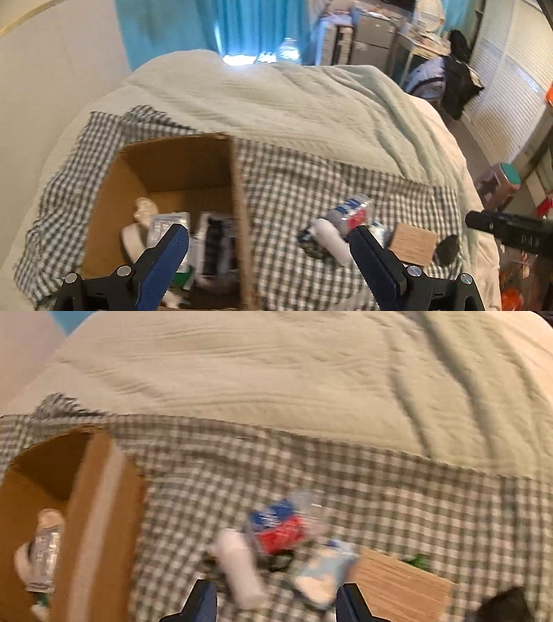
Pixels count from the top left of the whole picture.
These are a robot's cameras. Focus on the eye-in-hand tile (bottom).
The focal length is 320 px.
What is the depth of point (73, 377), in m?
0.598
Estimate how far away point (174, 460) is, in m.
0.448
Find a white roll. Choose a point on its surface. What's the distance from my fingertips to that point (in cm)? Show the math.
Where the fingertips would meet: at (280, 586), depth ≈ 12.9 cm
White roll: at (239, 568), depth ≈ 34.6 cm
Forward = object depth − fingertip depth = 34.6 − 12.9 = 21.7 cm
Right of the fingertips ≈ -4.2 cm
Down from the fingertips ≈ 4.2 cm
Distance = √(forward² + right² + down²) = √(21.7² + (-4.2)² + 4.2²) = 22.5 cm
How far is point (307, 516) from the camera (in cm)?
37.2
